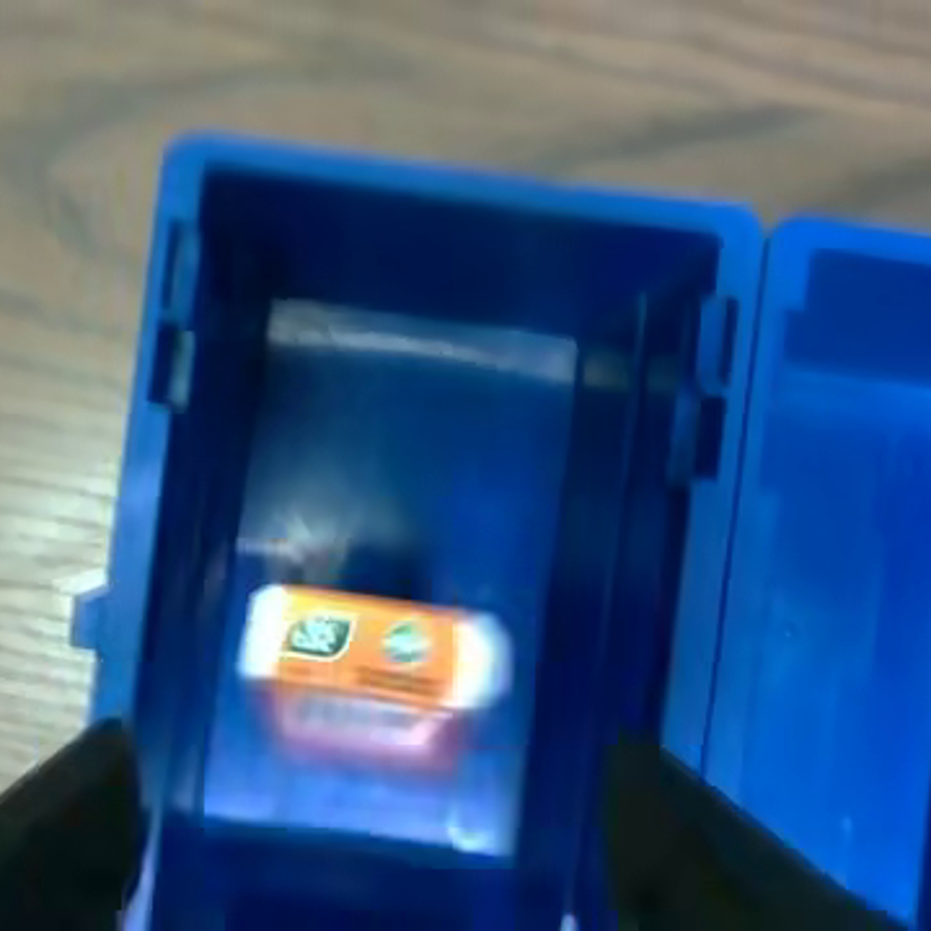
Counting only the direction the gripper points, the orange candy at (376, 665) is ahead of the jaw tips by 7 centimetres.
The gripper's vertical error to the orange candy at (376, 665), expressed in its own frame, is 4 centimetres down.
